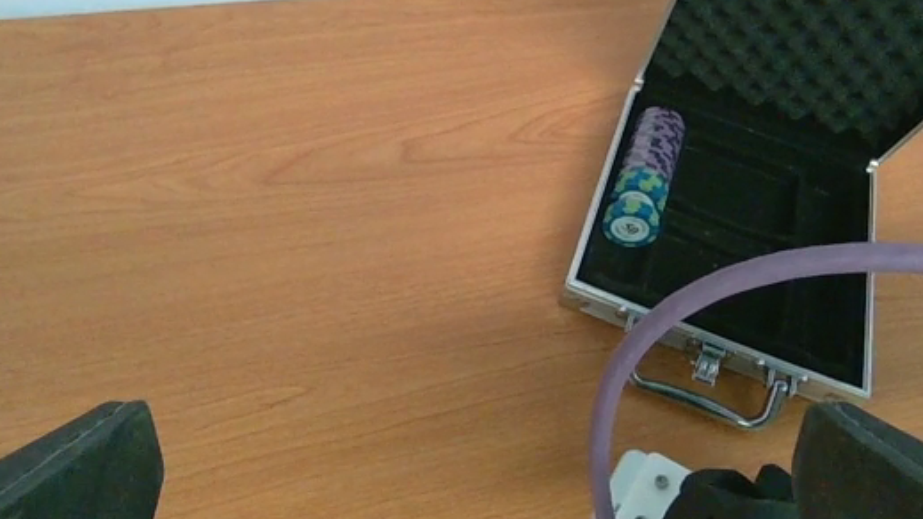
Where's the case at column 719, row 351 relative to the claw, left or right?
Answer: right
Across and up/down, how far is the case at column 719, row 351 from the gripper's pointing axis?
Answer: 15.7cm to the right, 20.8cm down
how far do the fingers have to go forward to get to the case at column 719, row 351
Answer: 29.2cm
